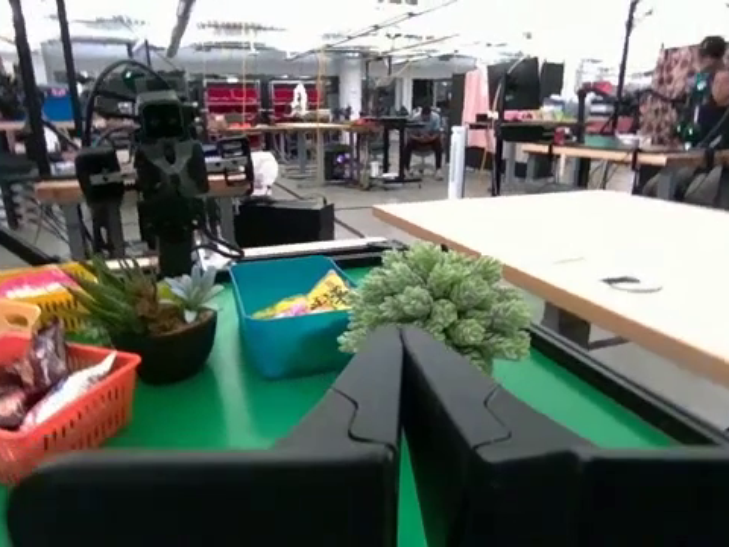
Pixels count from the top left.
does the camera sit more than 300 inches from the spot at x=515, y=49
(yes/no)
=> No
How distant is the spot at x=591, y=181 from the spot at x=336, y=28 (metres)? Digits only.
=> 2.510
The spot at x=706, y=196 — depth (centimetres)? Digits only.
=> 328.8
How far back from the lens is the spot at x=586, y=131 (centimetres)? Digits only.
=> 391.6
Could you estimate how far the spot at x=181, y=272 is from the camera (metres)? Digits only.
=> 0.708
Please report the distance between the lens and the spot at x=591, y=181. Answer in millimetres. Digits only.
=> 3897
